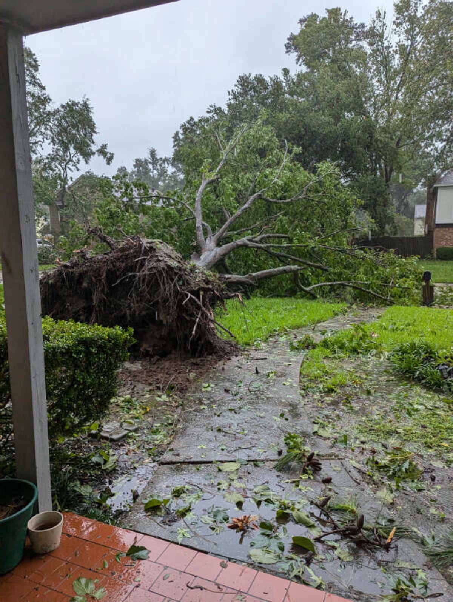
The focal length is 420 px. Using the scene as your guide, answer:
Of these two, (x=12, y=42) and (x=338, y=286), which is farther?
(x=338, y=286)

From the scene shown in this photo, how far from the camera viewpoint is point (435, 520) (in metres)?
2.05

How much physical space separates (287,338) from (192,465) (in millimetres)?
3397

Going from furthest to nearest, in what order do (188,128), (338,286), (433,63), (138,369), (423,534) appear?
(188,128), (433,63), (338,286), (138,369), (423,534)

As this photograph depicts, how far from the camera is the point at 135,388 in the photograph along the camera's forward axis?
157 inches

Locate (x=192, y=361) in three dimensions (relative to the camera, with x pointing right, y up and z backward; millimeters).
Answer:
(-384, -676, -4668)

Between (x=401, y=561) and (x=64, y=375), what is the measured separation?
1869 millimetres

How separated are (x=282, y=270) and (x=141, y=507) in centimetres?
648

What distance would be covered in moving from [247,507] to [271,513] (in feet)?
0.42

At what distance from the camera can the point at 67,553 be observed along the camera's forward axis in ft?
5.73

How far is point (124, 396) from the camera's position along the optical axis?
148 inches

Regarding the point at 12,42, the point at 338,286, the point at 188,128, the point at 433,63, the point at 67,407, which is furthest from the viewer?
the point at 188,128

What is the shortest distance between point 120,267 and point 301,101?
16.1 metres

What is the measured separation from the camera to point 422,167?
2517 cm

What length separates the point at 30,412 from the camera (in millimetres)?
1783

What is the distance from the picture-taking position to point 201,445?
9.11 ft

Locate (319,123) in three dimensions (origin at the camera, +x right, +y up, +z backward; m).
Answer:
(3.81, 7.23, -16.97)

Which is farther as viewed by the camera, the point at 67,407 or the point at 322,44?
the point at 322,44

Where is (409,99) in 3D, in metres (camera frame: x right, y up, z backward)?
(8.14, 8.97, -18.52)

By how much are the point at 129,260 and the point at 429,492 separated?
3.76 metres

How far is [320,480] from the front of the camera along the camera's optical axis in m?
2.37

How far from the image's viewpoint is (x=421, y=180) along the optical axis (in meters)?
28.4

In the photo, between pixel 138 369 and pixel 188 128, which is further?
pixel 188 128
